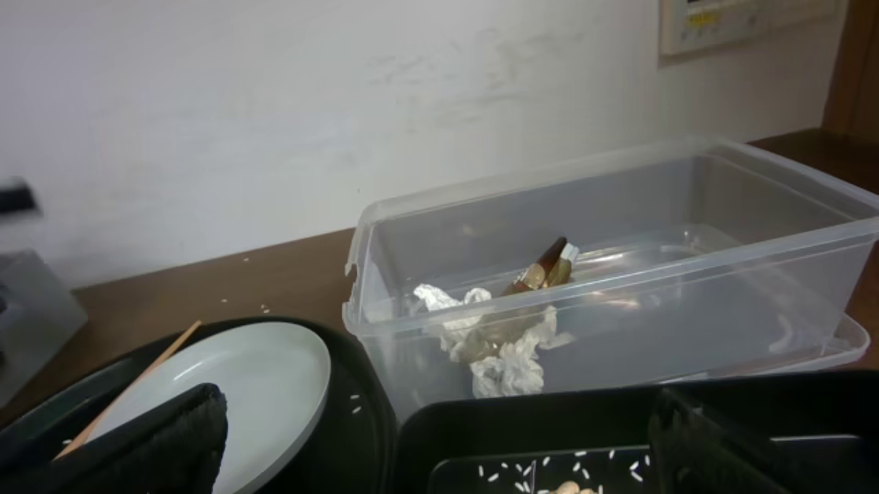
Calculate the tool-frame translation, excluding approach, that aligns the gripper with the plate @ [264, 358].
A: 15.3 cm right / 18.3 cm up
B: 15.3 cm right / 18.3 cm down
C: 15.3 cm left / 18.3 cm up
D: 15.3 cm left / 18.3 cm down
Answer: D: 15.3 cm left / 18.3 cm down
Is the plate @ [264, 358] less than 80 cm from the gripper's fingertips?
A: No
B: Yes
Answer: B: Yes
